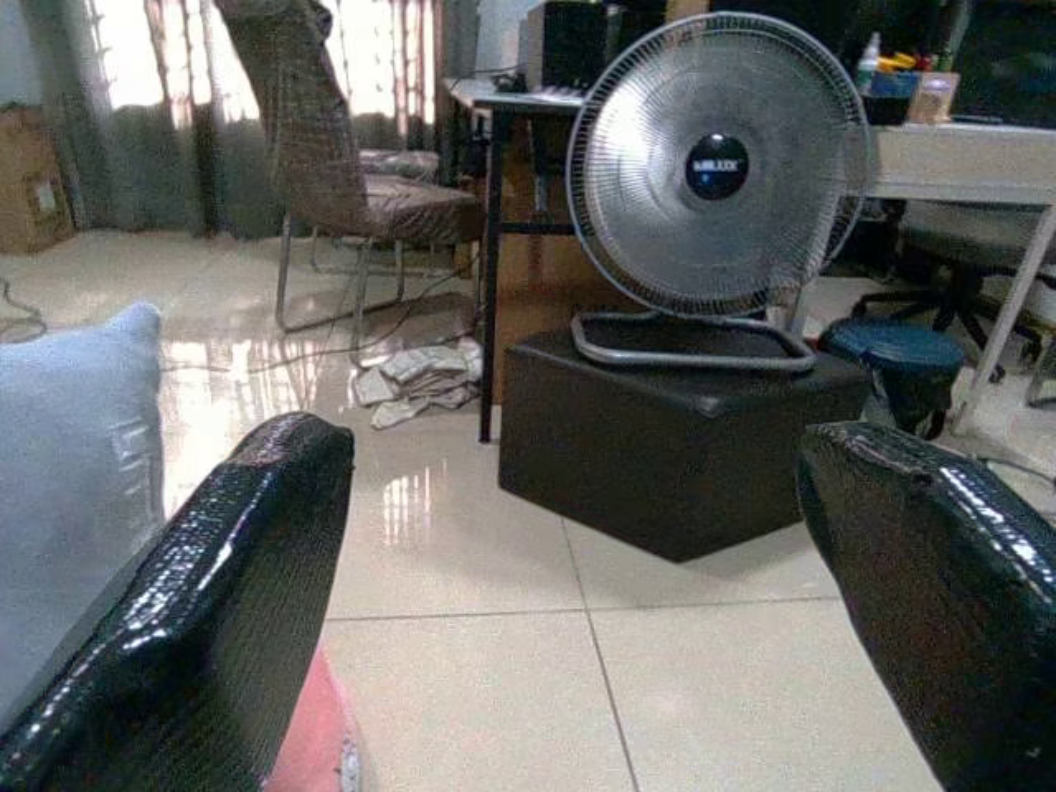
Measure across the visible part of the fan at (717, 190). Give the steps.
Physical size ≈ 43.5 cm
Opposite edges: (567, 184), (862, 196)
Apparent size = √((862 - 567)² + (196 - 184)²) = 295 px
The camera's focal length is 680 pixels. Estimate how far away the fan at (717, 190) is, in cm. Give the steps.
Distance from the camera = focal length × physical size / apparent size = 680 × 43.5 / 295 = 100.3 cm
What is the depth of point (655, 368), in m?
1.034
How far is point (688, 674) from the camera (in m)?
0.913
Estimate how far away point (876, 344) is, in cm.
119.9
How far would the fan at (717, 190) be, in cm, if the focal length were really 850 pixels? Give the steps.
Distance from the camera = focal length × physical size / apparent size = 850 × 43.5 / 295 = 125.3 cm
